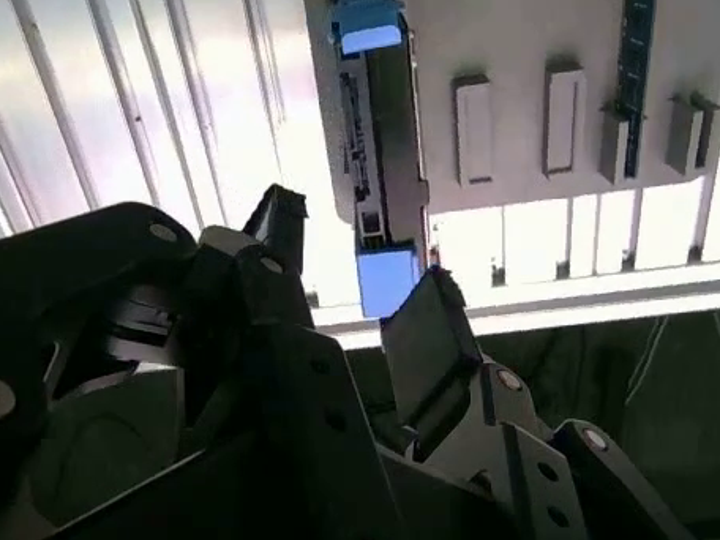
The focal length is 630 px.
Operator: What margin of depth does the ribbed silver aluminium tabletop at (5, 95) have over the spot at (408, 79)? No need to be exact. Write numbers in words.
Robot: Six inches
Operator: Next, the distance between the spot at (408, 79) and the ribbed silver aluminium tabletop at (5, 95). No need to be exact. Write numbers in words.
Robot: Ten inches
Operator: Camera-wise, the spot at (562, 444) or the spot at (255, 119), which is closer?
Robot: The spot at (562, 444)
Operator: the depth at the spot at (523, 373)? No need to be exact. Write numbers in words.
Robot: Fifty-eight inches
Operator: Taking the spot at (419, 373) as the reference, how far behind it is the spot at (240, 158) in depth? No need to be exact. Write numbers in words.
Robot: Nine inches
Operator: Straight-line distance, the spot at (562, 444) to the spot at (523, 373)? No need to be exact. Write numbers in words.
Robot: Fifty-six inches
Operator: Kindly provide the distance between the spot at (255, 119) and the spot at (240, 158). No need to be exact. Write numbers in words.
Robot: One inch
